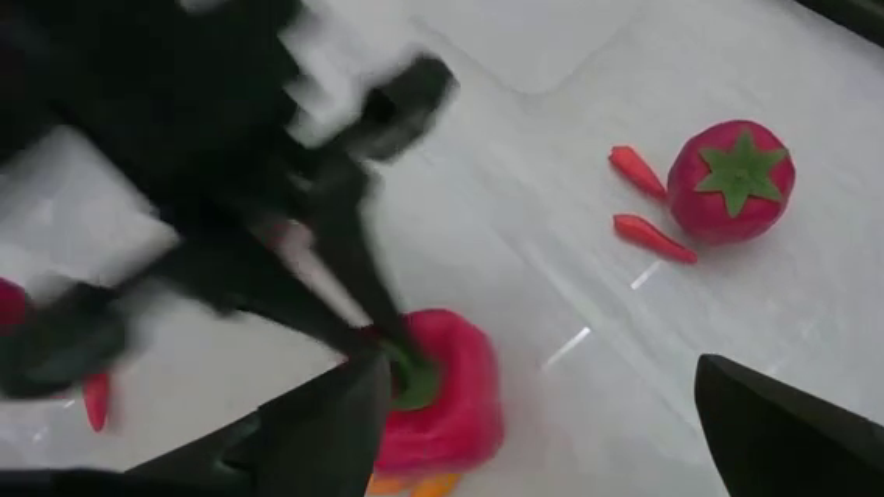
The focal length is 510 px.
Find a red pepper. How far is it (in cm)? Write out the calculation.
Pixel: (634, 228)
Opposite edges: (613, 219), (696, 257)
Size in the image = sqrt((696 - 613)**2 + (257 - 219)**2) = 91 px
Actual size ~ 5.6 cm
Depth = focal length * actual size / size in the image = 510 * 5.6 / 91 = 31.4 cm
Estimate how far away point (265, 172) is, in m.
0.177
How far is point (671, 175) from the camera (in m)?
0.293
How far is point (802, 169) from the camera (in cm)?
32.0
